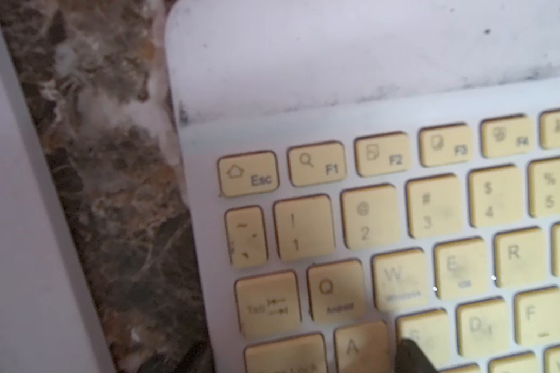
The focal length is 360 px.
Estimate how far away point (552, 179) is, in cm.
8.9
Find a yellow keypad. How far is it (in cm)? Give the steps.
Position in the image: (384, 151)
Edge pixels: (355, 158), (410, 151)
Span in pixels = √((410 - 355)² + (158 - 151)²) = 55 px
True span ≈ 1.3 cm
Distance = focal length × true span / span in pixels = 360 × 1.3 / 55 = 8.5 cm
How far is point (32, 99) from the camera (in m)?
0.082
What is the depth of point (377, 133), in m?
0.084
